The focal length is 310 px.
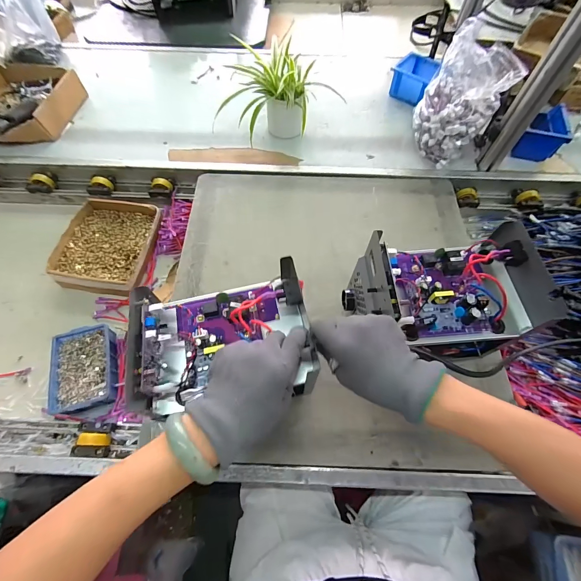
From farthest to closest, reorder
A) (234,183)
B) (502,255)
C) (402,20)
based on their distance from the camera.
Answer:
(402,20)
(234,183)
(502,255)

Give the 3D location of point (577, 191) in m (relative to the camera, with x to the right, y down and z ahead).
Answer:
(0.708, -0.245, 0.765)

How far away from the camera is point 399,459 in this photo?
46.7 centimetres

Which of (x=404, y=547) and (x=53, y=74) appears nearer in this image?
(x=404, y=547)

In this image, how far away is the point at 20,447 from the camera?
20.07 inches

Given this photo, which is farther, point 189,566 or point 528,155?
point 189,566

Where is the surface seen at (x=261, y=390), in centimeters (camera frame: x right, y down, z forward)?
(-2.7, 9.4, 29.0)

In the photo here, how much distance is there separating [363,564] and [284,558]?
11.0 cm

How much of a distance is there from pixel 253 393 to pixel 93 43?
4.133ft

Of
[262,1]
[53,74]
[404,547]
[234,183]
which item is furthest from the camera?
[262,1]

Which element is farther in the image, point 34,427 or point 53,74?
point 53,74

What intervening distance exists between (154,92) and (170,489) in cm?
101.2

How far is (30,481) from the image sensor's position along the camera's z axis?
47.4 cm

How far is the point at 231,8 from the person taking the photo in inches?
40.63

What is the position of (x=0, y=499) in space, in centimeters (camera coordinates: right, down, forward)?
(-40.9, 29.4, 43.6)

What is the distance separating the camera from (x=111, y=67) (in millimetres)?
926

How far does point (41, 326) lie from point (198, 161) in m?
0.496

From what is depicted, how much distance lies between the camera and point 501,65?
61.2 cm

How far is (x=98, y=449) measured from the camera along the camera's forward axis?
489 millimetres

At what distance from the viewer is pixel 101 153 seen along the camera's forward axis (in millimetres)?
738

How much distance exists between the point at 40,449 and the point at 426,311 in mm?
647

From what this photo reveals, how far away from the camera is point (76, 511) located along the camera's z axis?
24.3 centimetres

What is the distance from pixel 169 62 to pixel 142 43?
6.72 inches
